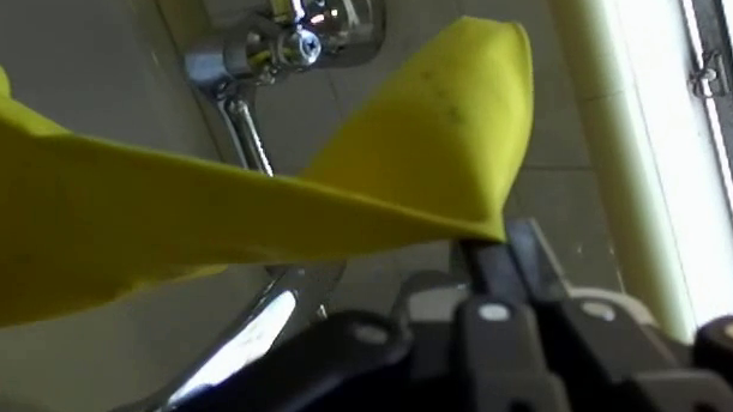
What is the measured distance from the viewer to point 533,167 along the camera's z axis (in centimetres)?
44.8

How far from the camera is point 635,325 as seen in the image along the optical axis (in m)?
0.128

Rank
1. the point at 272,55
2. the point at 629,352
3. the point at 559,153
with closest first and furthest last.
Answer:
1. the point at 629,352
2. the point at 272,55
3. the point at 559,153

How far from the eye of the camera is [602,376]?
113mm

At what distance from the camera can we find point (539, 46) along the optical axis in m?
0.420

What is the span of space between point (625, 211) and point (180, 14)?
1.054ft

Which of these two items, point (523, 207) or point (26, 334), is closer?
point (523, 207)

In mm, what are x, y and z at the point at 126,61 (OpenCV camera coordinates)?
(-173, -104, 625)

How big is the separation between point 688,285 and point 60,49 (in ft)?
1.470

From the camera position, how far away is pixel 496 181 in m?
0.168

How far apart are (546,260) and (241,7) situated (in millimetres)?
434

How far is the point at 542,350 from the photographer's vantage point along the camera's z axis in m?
0.127

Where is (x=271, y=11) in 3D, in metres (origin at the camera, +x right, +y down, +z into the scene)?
(-0.042, -0.087, 0.388)

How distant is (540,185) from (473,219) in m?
0.298

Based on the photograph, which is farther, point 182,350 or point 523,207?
point 182,350

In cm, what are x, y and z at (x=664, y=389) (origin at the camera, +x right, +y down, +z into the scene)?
(3.4, 2.1, 10.3)

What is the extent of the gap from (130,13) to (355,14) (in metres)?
0.218

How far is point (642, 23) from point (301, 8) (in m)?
0.171

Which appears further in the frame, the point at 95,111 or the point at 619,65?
the point at 95,111

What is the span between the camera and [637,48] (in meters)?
0.419

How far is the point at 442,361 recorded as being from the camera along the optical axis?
0.412 ft

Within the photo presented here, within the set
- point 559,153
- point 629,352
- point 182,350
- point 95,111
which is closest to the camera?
point 629,352

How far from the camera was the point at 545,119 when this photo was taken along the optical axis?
16.96 inches
